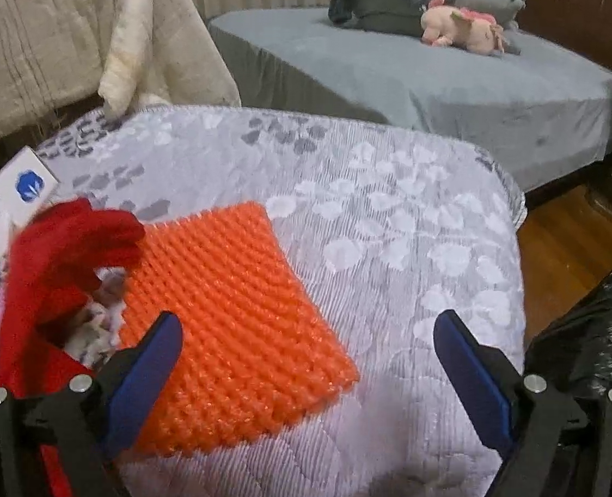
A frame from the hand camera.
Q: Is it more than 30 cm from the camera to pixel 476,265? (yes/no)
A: No
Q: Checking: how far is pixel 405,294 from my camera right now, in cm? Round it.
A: 18 cm
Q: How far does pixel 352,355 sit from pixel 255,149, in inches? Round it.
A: 8 in
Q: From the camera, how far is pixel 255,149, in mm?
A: 293 mm
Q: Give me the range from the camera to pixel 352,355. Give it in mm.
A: 155 mm
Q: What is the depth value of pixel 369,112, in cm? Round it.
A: 52 cm
